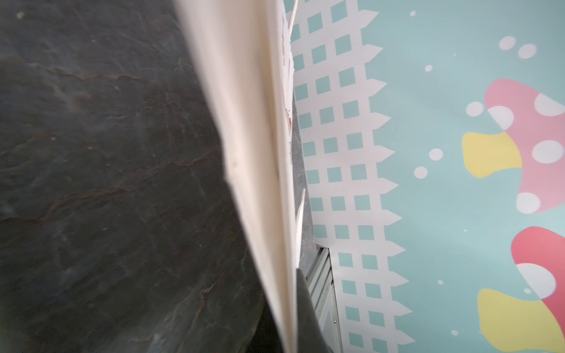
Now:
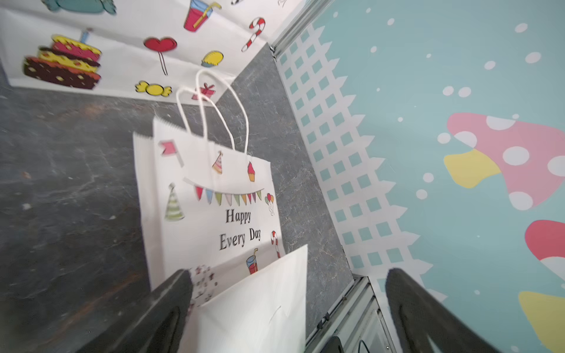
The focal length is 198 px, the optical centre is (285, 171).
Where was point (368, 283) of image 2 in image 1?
[328, 255]
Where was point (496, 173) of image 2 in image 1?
[516, 167]
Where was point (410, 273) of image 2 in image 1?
[377, 254]
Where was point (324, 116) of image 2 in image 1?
[322, 34]
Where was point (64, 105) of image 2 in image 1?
out of view
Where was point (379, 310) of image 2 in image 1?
[332, 282]
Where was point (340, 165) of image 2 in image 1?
[329, 113]
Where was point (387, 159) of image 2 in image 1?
[392, 119]
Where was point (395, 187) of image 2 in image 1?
[391, 157]
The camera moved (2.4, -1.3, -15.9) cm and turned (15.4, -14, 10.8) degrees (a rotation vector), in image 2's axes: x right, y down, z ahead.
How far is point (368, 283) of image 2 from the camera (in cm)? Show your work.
Match in image 1: (328, 255)
Lens distortion: small, but non-square pixels can throw off triangulation
Depth by eye ≈ 50.7 cm
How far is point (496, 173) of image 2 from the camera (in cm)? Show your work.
Match in image 1: (516, 167)
Lens distortion: small
Without the rotation = (516, 167) rotated by (-15.4, 14, -10.8) degrees = (677, 162)
Disparity in x = 677 - 496 = 181 px
Pixels from centre = 677 - 285 = 392 px
Depth = (focal length · move right - pixels from centre · move ahead) / disparity = (198 · 2.4 - 392 · (-15.9)) / 181 = (475.2 - (-6232.8)) / 181 = 6708 / 181 = 37.1 cm
